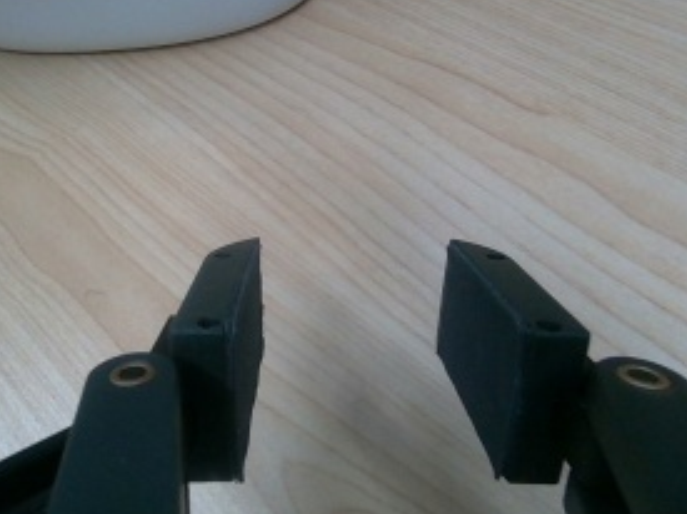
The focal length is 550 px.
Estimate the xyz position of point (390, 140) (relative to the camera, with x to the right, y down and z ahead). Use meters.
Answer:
(0.015, -0.037, 0.174)

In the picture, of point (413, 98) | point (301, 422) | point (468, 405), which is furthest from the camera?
point (413, 98)

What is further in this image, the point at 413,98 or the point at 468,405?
the point at 413,98

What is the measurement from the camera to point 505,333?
0.078m

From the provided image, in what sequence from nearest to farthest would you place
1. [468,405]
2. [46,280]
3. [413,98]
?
1. [468,405]
2. [46,280]
3. [413,98]

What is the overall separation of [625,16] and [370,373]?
0.500ft

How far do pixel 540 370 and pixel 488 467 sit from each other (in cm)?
6.2

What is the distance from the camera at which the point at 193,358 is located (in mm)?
71

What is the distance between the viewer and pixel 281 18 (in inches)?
8.11

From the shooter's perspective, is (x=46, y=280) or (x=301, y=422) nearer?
(x=301, y=422)

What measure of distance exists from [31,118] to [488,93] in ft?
0.530

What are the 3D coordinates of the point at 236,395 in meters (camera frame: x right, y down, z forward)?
(-0.015, 0.019, 0.074)

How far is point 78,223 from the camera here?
166 mm

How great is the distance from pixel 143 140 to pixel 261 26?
2.56 inches

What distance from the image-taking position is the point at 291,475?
0.128 meters

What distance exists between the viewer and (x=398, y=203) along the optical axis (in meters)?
0.162

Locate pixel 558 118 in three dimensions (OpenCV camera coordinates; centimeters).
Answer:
(6.6, -4.3, 17.3)

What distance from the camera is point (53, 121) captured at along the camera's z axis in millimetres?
189

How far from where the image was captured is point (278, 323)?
0.480ft

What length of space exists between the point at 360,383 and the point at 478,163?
0.249 ft

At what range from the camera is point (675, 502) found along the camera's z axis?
0.172ft

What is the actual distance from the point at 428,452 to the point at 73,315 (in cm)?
10.4

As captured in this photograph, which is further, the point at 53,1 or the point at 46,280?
the point at 53,1
